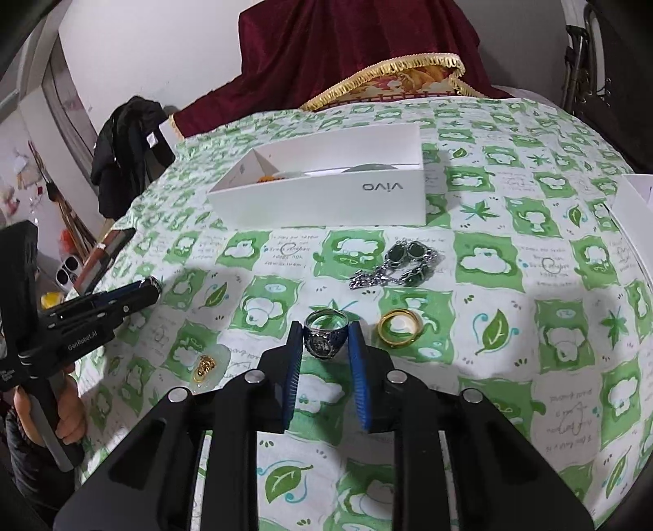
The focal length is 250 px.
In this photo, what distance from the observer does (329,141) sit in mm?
231

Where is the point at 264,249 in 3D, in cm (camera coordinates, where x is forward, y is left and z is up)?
(19.7, 4.8, 1.4)

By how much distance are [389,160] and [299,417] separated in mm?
229

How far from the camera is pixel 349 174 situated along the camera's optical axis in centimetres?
15.5

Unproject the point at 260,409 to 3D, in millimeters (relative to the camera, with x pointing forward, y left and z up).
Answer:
(62, 19, -41)

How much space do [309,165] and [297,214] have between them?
9.4cm

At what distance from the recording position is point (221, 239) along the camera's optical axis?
8.96 inches

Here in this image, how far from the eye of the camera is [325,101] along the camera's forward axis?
44.1 centimetres

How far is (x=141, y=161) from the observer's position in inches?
30.75

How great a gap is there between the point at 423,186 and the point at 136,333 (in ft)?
0.861

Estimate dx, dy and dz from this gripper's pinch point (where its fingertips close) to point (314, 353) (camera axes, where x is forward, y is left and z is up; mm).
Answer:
(-8, 6, -7)

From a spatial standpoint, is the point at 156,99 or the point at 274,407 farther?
the point at 156,99

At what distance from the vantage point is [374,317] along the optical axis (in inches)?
5.28

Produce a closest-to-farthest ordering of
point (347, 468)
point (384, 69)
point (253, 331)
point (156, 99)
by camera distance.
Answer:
point (347, 468)
point (253, 331)
point (384, 69)
point (156, 99)

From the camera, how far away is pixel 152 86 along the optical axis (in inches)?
28.12

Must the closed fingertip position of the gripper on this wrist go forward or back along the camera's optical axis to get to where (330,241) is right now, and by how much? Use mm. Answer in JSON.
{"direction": "forward", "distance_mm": 53}

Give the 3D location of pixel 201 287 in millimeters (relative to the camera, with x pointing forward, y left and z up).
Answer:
(191, 103, -17)

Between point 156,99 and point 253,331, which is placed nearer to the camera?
point 253,331

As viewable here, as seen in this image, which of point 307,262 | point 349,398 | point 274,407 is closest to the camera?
point 274,407

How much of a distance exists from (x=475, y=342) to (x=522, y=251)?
0.245ft

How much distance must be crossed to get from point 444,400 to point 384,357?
29 millimetres

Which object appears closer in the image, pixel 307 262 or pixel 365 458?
pixel 365 458

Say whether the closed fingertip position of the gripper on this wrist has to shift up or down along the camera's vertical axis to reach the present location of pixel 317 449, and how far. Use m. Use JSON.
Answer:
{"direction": "down", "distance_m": 0.047}

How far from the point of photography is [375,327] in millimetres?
130

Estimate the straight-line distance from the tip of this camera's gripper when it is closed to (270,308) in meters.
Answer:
0.047

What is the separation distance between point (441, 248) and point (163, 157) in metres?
1.228

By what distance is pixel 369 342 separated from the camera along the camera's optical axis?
0.412 feet
